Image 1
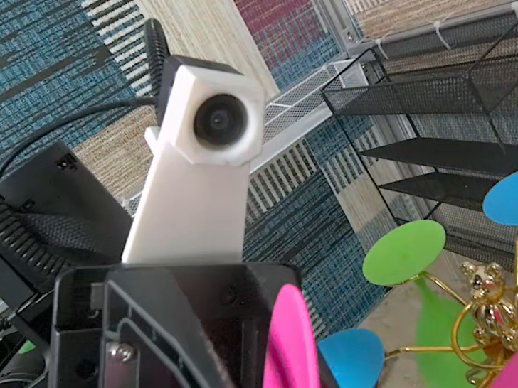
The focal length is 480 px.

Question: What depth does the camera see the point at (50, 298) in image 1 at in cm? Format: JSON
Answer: {"result_cm": 26.6}

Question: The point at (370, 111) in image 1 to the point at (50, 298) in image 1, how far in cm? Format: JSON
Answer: {"result_cm": 50.4}

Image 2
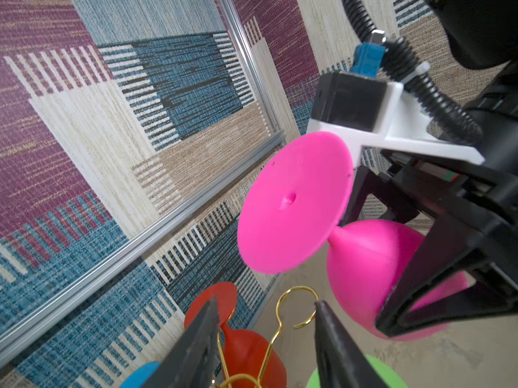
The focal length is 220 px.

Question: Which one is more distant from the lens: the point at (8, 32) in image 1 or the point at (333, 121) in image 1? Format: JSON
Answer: {"result": "point at (333, 121) in image 1"}

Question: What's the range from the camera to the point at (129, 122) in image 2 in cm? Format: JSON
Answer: {"result_cm": 46.4}

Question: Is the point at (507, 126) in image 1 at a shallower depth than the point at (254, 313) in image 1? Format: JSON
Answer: {"result": false}

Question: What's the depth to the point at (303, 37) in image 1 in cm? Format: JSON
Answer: {"result_cm": 84.7}

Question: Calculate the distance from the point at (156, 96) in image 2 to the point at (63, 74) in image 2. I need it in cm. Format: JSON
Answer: {"result_cm": 16.0}

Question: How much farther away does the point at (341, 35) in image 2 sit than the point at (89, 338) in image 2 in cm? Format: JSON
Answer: {"result_cm": 12.5}

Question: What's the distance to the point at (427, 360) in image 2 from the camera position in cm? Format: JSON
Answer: {"result_cm": 39.1}

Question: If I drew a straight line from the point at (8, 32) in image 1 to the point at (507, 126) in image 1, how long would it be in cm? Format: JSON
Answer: {"result_cm": 71.5}

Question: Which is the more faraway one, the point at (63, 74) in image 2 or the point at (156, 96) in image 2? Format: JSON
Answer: {"result": "point at (156, 96) in image 2"}

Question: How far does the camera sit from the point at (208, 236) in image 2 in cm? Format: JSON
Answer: {"result_cm": 59.8}

